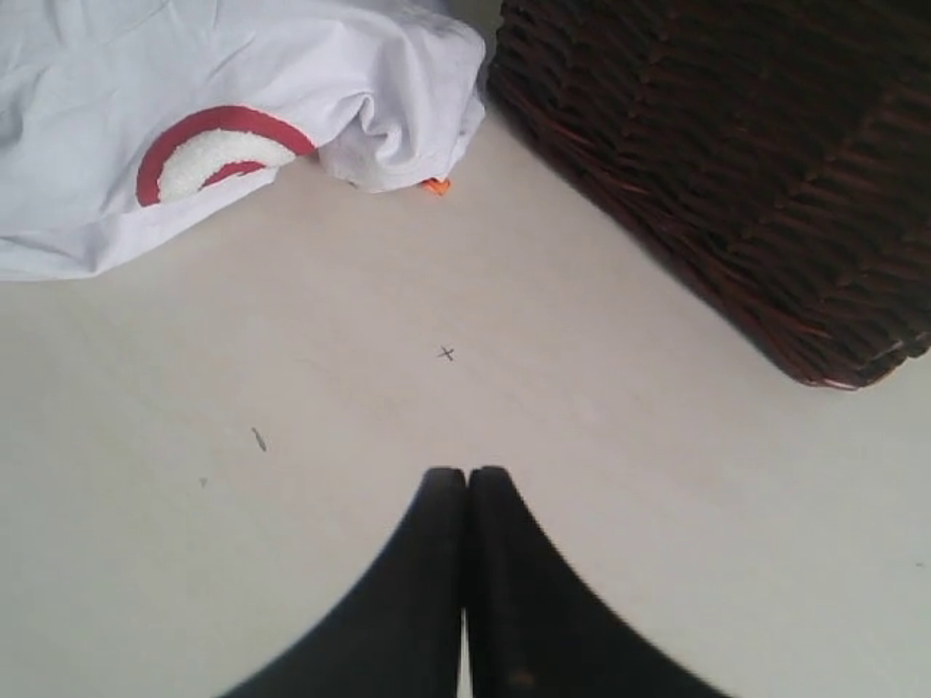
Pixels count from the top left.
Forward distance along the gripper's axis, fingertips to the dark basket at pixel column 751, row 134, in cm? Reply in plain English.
20.0 cm or so.

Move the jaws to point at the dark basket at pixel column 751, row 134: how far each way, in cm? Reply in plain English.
Move 11.8 cm right and 4.3 cm up.

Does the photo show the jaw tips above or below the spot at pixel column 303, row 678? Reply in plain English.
The jaw tips appear above the spot at pixel column 303, row 678 in the photo.

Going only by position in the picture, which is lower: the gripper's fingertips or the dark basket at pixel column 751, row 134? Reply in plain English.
In the picture, the gripper's fingertips appear lower than the dark basket at pixel column 751, row 134.

